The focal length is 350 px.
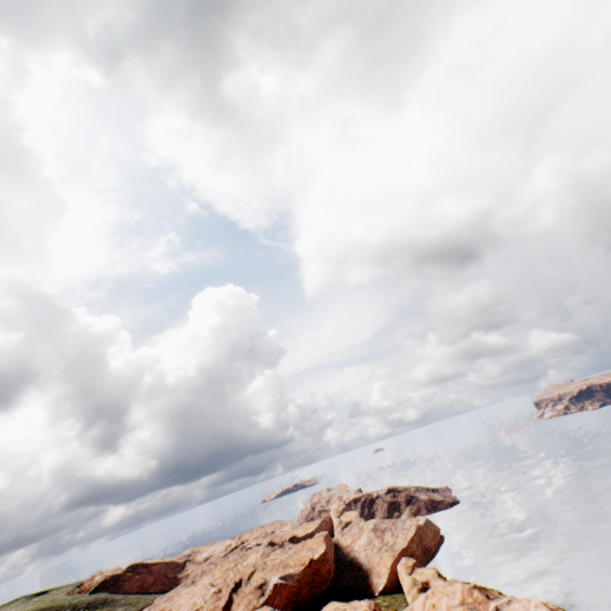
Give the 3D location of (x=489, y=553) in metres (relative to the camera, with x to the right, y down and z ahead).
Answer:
(37.94, 51.83, 71.26)

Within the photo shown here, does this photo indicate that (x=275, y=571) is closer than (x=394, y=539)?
Yes

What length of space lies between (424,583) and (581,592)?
23.0 meters

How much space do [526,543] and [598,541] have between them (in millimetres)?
12540

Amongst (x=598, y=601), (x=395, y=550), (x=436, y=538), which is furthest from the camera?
(x=436, y=538)

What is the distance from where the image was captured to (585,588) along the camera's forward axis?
169 feet

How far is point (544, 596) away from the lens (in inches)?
2074

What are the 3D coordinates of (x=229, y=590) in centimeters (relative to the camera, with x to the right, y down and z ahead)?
(-1423, 5382, 6340)

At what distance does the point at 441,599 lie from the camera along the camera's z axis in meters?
43.5

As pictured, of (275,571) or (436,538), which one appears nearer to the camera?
(275,571)

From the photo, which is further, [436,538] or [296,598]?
[436,538]

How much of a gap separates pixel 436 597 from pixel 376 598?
84.3 feet

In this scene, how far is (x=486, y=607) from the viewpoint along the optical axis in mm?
40725

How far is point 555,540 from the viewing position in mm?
67966

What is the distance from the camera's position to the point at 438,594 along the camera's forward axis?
44349mm

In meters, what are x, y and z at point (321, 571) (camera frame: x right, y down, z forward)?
(3.15, 53.93, 68.49)

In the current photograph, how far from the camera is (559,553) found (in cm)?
6303

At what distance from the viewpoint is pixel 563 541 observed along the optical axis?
6655cm

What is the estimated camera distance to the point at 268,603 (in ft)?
185

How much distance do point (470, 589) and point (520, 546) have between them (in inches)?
1480

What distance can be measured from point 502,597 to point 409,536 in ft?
121

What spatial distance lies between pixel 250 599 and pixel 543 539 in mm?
58747

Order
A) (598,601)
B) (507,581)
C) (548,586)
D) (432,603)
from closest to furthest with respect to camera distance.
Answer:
(432,603), (598,601), (548,586), (507,581)
